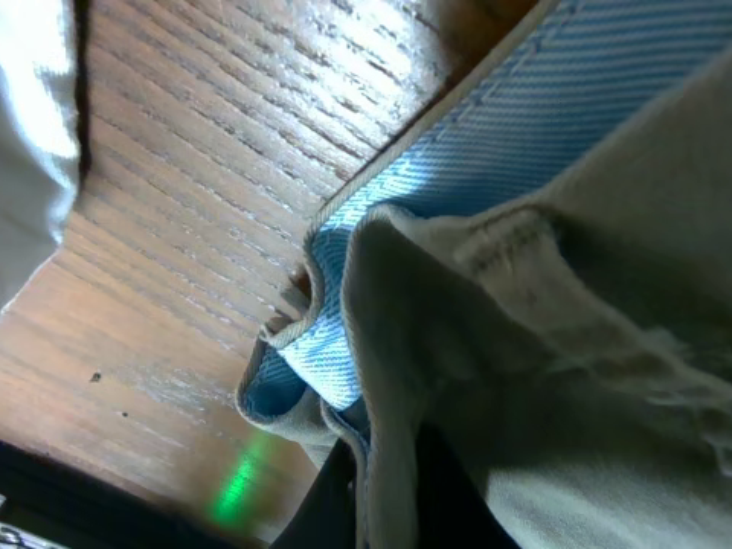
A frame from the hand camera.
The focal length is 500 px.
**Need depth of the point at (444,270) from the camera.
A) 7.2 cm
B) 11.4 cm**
A) 7.2 cm

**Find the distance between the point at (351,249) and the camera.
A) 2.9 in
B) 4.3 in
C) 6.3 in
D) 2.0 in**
A) 2.9 in

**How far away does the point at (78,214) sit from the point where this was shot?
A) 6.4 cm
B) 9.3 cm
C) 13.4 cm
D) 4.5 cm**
B) 9.3 cm

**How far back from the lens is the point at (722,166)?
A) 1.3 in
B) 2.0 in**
B) 2.0 in

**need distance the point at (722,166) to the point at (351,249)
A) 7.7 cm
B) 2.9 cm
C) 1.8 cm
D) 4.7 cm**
D) 4.7 cm

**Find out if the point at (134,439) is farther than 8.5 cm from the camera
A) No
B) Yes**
B) Yes

